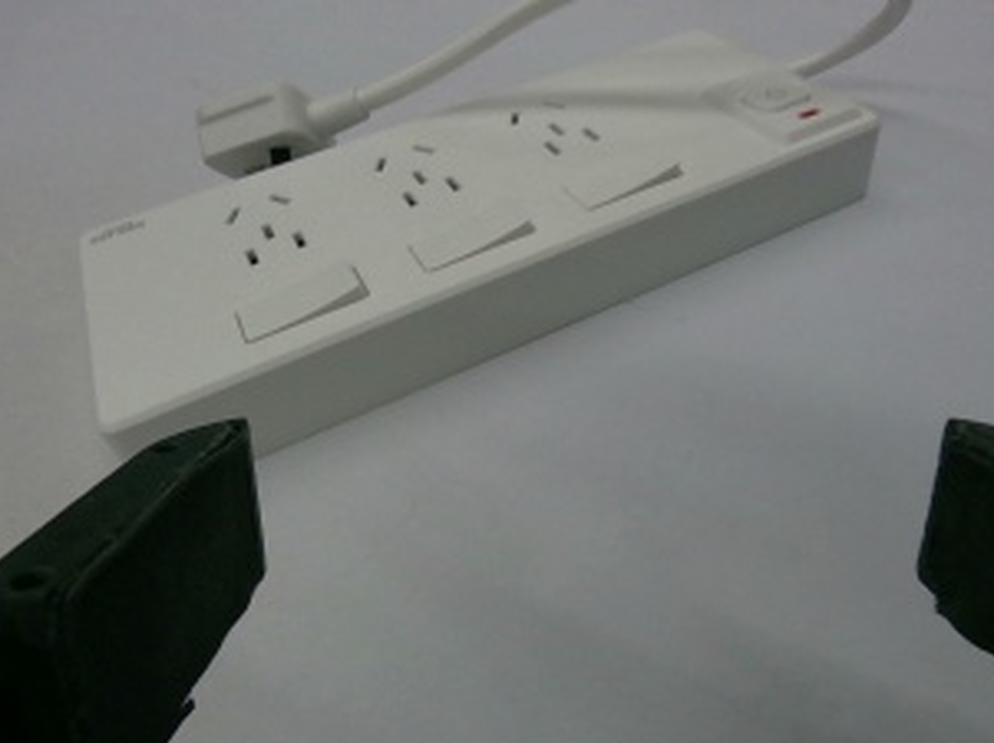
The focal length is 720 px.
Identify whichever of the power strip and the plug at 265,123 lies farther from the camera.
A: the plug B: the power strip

A

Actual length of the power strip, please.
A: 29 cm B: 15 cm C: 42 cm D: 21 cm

D

